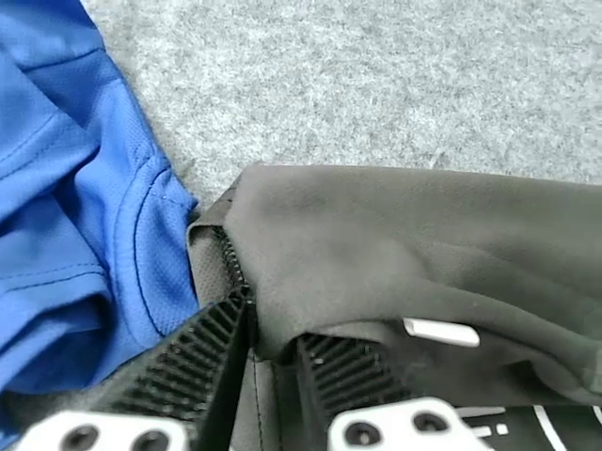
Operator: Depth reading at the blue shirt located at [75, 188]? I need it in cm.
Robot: 16.0 cm
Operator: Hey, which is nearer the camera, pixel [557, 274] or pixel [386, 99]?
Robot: pixel [557, 274]
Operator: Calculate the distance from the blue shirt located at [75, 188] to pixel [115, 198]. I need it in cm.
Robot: 2.1 cm
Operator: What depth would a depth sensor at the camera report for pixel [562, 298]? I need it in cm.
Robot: 13.5 cm
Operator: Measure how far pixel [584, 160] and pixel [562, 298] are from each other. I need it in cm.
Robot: 6.8 cm
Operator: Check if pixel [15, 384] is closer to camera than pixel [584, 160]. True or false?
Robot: true
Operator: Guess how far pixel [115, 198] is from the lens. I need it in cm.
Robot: 15.1 cm
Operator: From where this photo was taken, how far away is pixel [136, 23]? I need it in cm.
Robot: 20.2 cm
